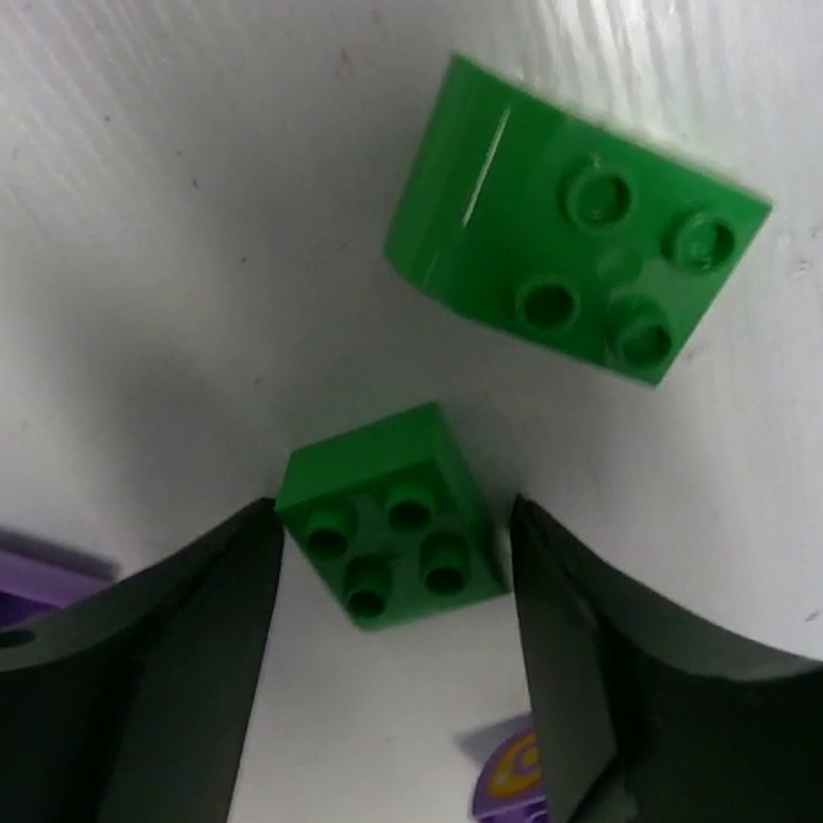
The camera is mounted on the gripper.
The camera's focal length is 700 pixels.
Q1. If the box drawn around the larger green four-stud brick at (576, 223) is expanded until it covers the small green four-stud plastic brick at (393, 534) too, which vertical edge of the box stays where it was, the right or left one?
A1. right

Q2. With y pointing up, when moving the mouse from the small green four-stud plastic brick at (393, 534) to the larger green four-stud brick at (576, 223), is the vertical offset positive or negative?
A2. positive

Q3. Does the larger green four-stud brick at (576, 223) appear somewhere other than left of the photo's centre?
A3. yes

